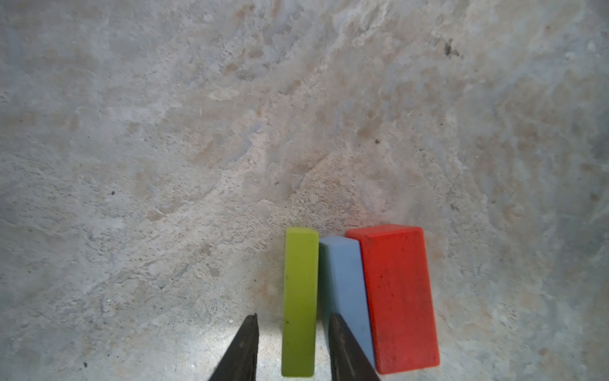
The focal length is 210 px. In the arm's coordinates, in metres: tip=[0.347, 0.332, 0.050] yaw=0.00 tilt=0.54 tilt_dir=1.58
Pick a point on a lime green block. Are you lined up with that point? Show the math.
Lime green block: at (299, 303)
Spot straight below the gripper: (291, 327)
Gap right in the image ≈ 0.004 m
Gap up in the image ≈ 0.010 m
Image right, in the arm's axes = (cos(yaw), sin(yaw)) = (cos(0.00), sin(0.00)) = (1.000, 0.000)
Image up, in the arm's axes = (-sin(yaw), cos(yaw)) = (0.000, 1.000)
Move = gap right × image right + gap up × image up = 0.004 × (1.000, 0.000) + 0.010 × (0.000, 1.000) = (0.004, 0.010) m
Target = tip + move = (0.347, 0.332) + (0.004, 0.010) = (0.351, 0.342) m
Distance to move = √(0.004² + 0.010²) = 0.011 m
Lined up (within 0.02 m)? 0.011 < 0.02, so yes
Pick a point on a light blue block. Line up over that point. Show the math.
Light blue block: at (343, 274)
Spot straight below the gripper: (291, 327)
Gap right in the image ≈ 0.024 m
Gap up in the image ≈ 0.021 m
Image right, in the arm's axes = (cos(yaw), sin(yaw)) = (cos(0.00), sin(0.00)) = (1.000, 0.000)
Image up, in the arm's axes = (-sin(yaw), cos(yaw)) = (0.000, 1.000)
Move = gap right × image right + gap up × image up = 0.024 × (1.000, 0.000) + 0.021 × (0.000, 1.000) = (0.024, 0.021) m
Target = tip + move = (0.347, 0.332) + (0.024, 0.021) = (0.371, 0.353) m
Distance to move = √(0.024² + 0.021²) = 0.032 m
Lined up before the move (within 0.02 m)? 0.032 ≥ 0.02, so no
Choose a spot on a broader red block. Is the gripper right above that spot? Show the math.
Broader red block: at (395, 297)
Spot straight below the gripper: (291, 327)
Gap right in the image ≈ 0.048 m
Gap up in the image ≈ 0.011 m
Image right, in the arm's axes = (cos(yaw), sin(yaw)) = (cos(0.00), sin(0.00)) = (1.000, 0.000)
Image up, in the arm's axes = (-sin(yaw), cos(yaw)) = (0.000, 1.000)
Move = gap right × image right + gap up × image up = 0.048 × (1.000, 0.000) + 0.011 × (0.000, 1.000) = (0.048, 0.011) m
Target = tip + move = (0.347, 0.332) + (0.048, 0.011) = (0.395, 0.343) m
Distance to move = √(0.048² + 0.011²) = 0.049 m
Lined up (within 0.02 m)? 0.049 ≥ 0.02, so no
